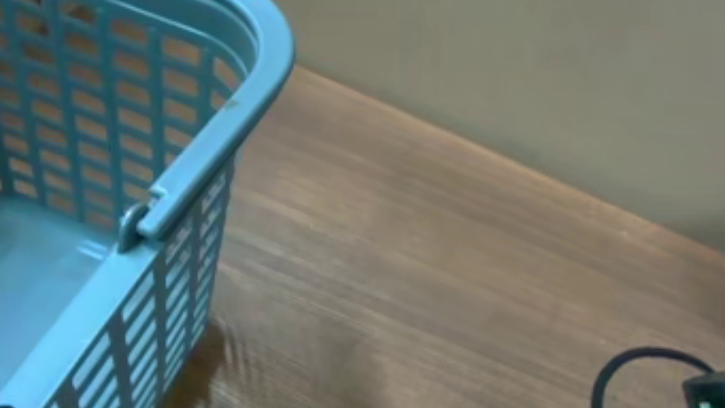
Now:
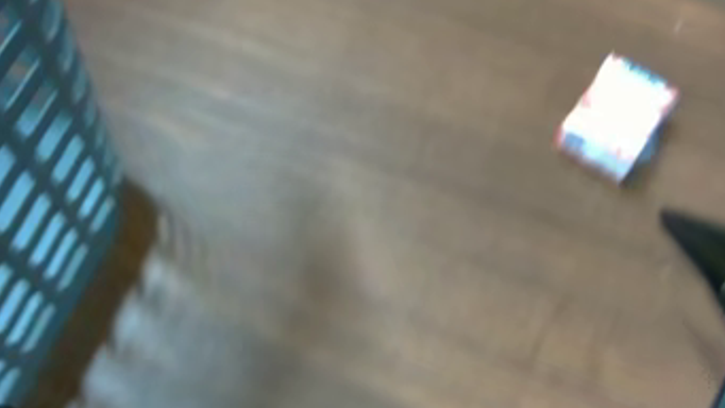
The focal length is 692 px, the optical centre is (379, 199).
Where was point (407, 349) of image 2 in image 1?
out of view
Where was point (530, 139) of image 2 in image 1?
[516, 306]
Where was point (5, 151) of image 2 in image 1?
[188, 271]
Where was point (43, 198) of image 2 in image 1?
[186, 311]
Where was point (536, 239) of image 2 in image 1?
[526, 385]
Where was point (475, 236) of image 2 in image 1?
[478, 380]
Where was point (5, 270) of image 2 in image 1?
[155, 363]
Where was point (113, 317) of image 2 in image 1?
out of view
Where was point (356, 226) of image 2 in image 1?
[384, 365]
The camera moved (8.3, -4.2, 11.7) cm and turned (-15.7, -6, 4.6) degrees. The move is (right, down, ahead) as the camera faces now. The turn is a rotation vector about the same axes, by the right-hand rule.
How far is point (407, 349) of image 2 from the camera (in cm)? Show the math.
Match in image 1: out of view, so can't triangulate
Depth ≈ 41.5 cm
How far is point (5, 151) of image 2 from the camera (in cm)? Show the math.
Match in image 1: (188, 271)
Lens distortion: small
Corrected for the turn = (188, 271) rotated by (15.7, 6, -4.6) degrees = (262, 93)
Disparity in x = 262 - 5 = 257 px
Pixels from centre = 262 - 379 = -117 px
Depth = (focal length · move right - pixels from centre · move ahead) / disparity = (692 · 8.3 - (-117) · 11.7) / 257 = (5743.6 - (-1368.9)) / 257 = 7112.5 / 257 = 27.7 cm
